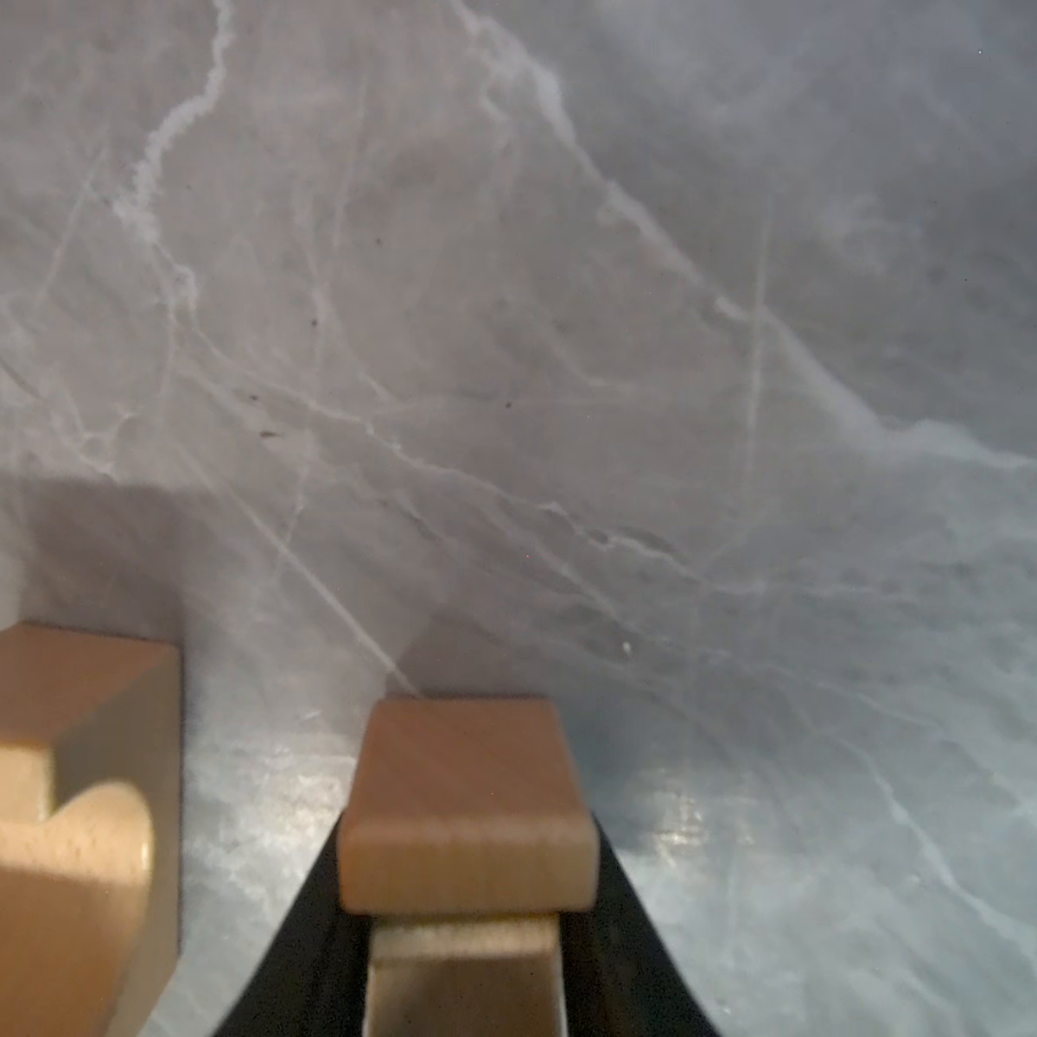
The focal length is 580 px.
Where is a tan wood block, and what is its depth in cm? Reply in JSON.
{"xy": [470, 833], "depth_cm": 6.6}
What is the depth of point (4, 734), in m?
0.070
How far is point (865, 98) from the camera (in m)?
0.078
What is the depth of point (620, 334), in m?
0.085
